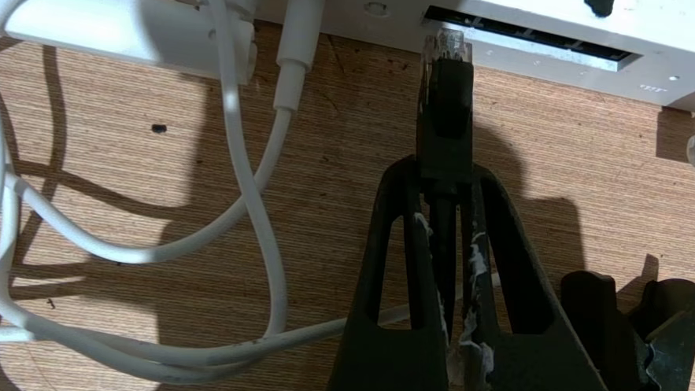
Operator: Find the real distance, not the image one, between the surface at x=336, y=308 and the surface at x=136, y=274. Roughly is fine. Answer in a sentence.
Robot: The estimated distance from the surface at x=136, y=274 to the surface at x=336, y=308 is 5 cm.
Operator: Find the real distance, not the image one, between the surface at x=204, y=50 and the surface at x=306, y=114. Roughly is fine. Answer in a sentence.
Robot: The estimated distance from the surface at x=306, y=114 to the surface at x=204, y=50 is 3 cm.
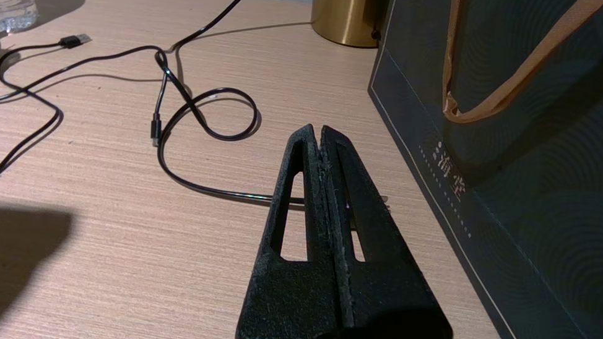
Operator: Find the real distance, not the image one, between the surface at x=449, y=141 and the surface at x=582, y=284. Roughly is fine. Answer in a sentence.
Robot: The estimated distance from the surface at x=582, y=284 to the surface at x=449, y=141 is 12 cm.
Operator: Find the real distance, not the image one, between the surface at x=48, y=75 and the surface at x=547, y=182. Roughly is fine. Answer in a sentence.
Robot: The estimated distance from the surface at x=547, y=182 to the surface at x=48, y=75 is 44 cm.
